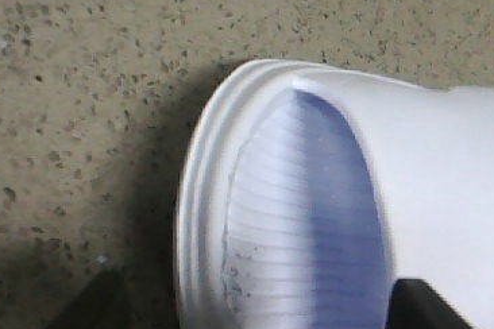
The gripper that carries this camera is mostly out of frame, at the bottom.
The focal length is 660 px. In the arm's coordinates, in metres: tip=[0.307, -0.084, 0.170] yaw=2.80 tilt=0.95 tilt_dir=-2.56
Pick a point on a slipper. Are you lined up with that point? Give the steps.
Slipper: pixel (335, 184)
Spot straight below the gripper: (174, 328)
Offset right in the image ≈ 0.049 m
Offset up in the image ≈ 0.040 m
Image right, in the arm's axes = (cos(yaw), sin(yaw)) = (cos(2.80), sin(2.80)) = (-0.942, 0.335)
Image up, in the arm's axes = (-sin(yaw), cos(yaw)) = (-0.335, -0.942)
Move = offset right × image right + offset up × image up = 0.049 × (-0.942, 0.335) + 0.040 × (-0.335, -0.942) = (-0.060, -0.021) m
Target = tip + move = (0.307, -0.084) + (-0.060, -0.021) = (0.247, -0.105) m
Distance to move = √((-0.060)² + (-0.021)²) = 0.064 m
Lined up (within 0.02 m)? 0.064 ≥ 0.02, so no
